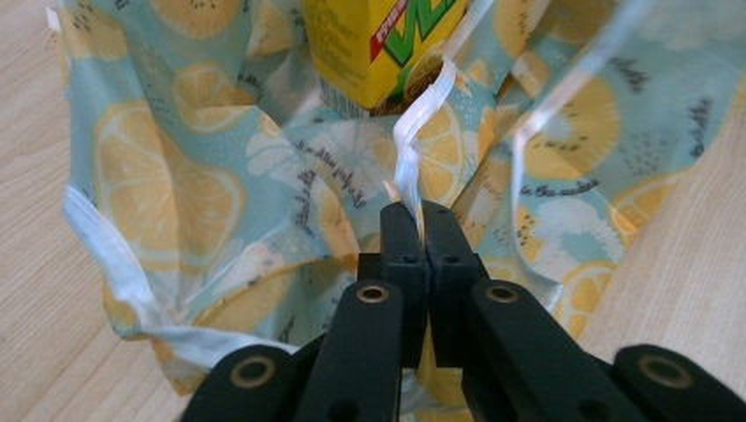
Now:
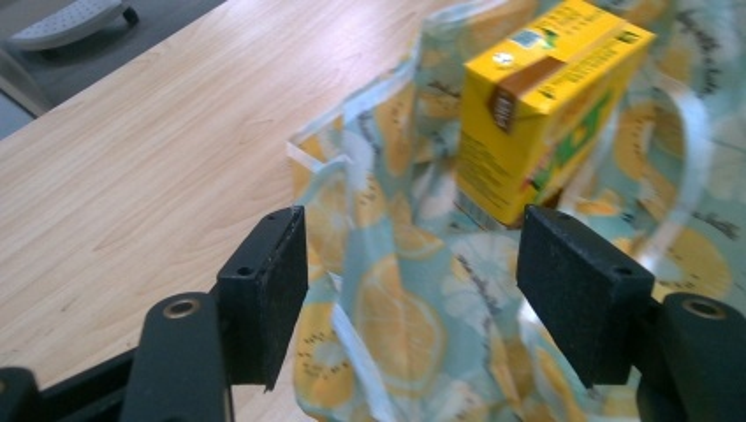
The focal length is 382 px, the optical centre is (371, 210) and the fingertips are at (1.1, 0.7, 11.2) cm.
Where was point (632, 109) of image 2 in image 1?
out of view
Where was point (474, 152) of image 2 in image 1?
[317, 13]
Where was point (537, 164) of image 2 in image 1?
[386, 20]
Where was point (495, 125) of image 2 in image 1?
out of view
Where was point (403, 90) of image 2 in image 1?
out of view
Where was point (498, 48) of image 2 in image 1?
out of view
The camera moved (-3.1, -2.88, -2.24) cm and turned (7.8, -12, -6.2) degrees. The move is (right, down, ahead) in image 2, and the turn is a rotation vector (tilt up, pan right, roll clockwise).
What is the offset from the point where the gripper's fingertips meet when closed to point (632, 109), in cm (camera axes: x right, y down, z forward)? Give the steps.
In image 1: out of view, so can't triangulate
Depth by eye ≈ 21.4 cm
Right of the camera ≈ 14.8 cm
Down from the camera ≈ -5.7 cm
Offset = (right, down, depth) − fingertips = (14.8, -5.7, 21.4) − (1.1, 0.7, 11.2) = (13.7, -6.4, 10.2) cm
Would closing now pinch that exact spot? no
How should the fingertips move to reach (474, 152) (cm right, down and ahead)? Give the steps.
In image 1: (317, 13)
Lens distortion: small
Corrected for the turn = (317, 13) rotated by (-7.8, 12, 6.2) degrees = (416, 75)
Shift in y = 75 − 152 = -77 px
Pixels from centre = 75 − 210 = -135 px
Depth = (focal length × move down − pixels from centre × move ahead) / shift = (382 × (-2.88) − (-135) × (-2.24)) / (-77) = (-1100.16 − 302.4) / (-77) = -1402.56 / (-77) = 18.2 cm
Right of the camera = (x − centre x) × depth / focal length = (474 − 371) × 18.2 / 382 = 4.9 cm
Down from the camera = (y − centre y) × depth / focal length = (152 − 210) × 18.2 / 382 = -2.8 cm
Offset = (right, down, depth) − fingertips = (4.9, -2.8, 18.2) − (1.1, 0.7, 11.2) = (3.8, -3.5, 7.0) cm
Would closing now pinch that exact spot? no
